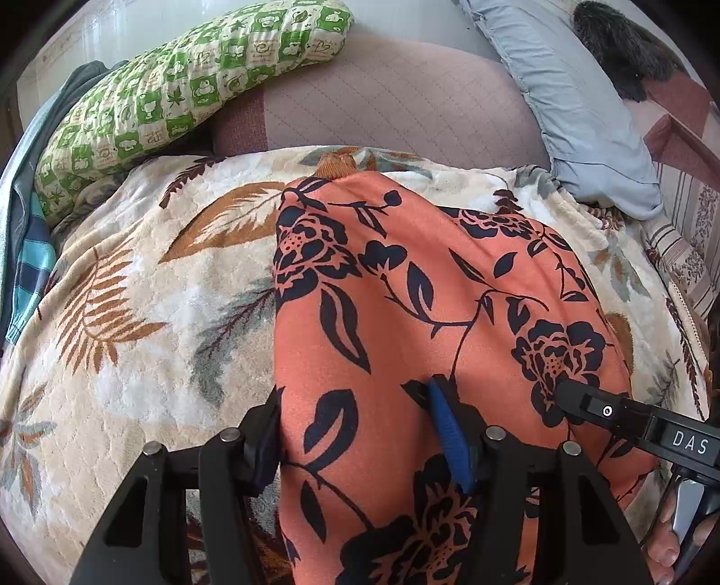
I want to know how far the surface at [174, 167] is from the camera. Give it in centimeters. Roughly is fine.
Roughly 28cm.
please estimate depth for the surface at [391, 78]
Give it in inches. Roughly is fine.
Depth: 11in.
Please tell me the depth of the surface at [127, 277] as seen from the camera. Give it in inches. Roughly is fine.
Approximately 8in.
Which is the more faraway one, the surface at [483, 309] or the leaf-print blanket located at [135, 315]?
I think the leaf-print blanket located at [135, 315].
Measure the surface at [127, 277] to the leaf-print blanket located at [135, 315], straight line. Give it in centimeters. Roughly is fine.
About 6cm.
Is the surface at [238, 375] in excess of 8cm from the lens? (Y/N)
Y
